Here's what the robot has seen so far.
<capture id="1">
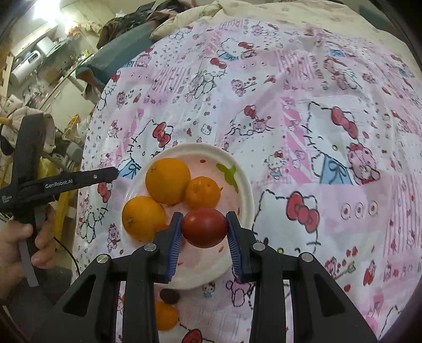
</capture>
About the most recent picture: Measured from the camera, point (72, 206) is 1.101 metres away.
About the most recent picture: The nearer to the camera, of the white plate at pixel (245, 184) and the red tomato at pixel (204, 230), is the red tomato.
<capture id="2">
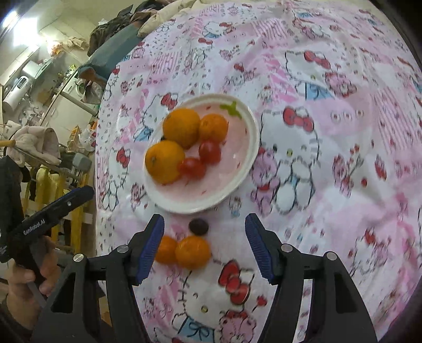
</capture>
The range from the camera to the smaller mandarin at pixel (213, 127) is 0.216 metres.
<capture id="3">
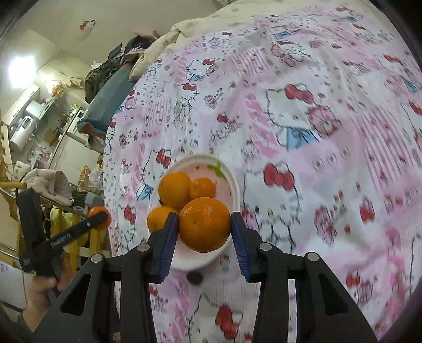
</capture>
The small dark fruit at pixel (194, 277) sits 0.216 metres from the camera.
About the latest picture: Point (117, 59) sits 0.642 metres from the camera.
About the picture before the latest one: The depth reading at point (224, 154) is 0.228 metres.
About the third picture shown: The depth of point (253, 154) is 0.232 metres.
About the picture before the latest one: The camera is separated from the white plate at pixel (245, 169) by 0.180 metres.
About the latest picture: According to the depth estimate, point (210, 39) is 0.464 metres from the camera.
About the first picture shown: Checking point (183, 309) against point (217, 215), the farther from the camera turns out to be point (183, 309).
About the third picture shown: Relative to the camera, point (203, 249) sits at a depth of 0.110 metres.
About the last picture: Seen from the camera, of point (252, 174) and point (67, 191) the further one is point (67, 191).
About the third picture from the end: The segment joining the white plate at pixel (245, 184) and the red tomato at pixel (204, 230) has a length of 0.092 metres.
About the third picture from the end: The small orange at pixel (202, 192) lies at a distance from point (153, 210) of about 0.066 metres.
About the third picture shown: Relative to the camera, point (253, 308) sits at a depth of 0.148 metres.
